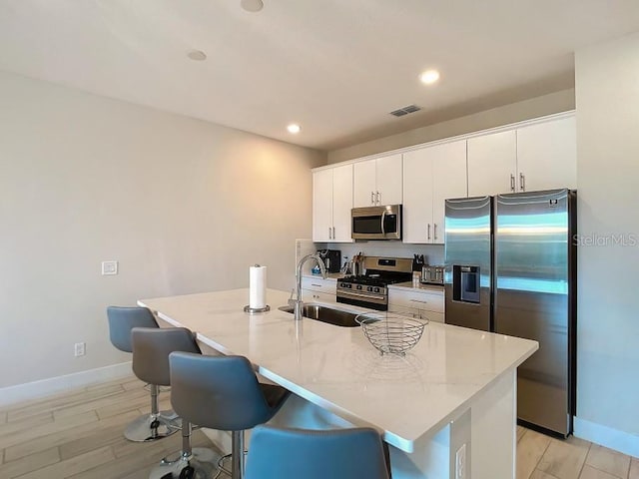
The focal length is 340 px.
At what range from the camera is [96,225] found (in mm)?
3295

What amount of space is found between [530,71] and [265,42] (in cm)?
212

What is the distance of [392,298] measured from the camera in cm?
370

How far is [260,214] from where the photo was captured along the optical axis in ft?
14.9

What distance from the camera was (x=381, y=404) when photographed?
3.35 ft

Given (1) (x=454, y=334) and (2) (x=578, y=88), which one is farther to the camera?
(2) (x=578, y=88)

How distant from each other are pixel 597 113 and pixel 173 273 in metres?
3.99

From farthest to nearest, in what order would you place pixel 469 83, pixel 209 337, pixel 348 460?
pixel 469 83 → pixel 209 337 → pixel 348 460

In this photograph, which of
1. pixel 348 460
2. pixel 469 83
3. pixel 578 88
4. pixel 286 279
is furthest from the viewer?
pixel 286 279

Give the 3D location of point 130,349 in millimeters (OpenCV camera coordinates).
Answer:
(-1252, 730, 2270)

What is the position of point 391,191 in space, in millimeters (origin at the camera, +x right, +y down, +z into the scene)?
(851, -570, 4035)

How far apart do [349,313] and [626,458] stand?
6.51ft

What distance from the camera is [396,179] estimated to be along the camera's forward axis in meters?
3.99

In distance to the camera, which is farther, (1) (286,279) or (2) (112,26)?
(1) (286,279)

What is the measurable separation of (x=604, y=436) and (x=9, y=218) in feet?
15.8

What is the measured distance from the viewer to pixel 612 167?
2.31 metres

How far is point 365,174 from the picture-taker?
4.32 metres

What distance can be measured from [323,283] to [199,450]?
260 cm

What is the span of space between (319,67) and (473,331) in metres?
2.23

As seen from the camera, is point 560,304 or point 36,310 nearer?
point 560,304

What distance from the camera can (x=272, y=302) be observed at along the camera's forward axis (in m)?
2.64

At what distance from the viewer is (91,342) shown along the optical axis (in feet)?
10.8

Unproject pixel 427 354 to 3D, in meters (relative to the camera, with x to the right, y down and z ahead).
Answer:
(0.46, 0.49, 1.46)
